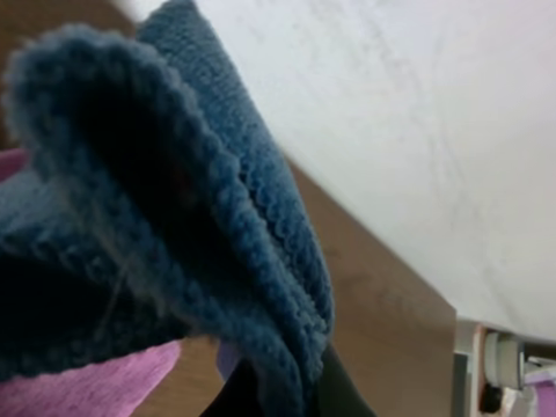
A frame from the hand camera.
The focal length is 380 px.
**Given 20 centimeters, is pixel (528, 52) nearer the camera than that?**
no

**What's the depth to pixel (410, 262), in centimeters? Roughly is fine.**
77 centimeters

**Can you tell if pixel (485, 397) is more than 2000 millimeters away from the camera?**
no

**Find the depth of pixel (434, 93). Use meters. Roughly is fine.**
0.35 meters

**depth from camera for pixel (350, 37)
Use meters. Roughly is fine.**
0.31 meters

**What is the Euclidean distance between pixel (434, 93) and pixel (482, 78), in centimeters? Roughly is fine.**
4 centimeters

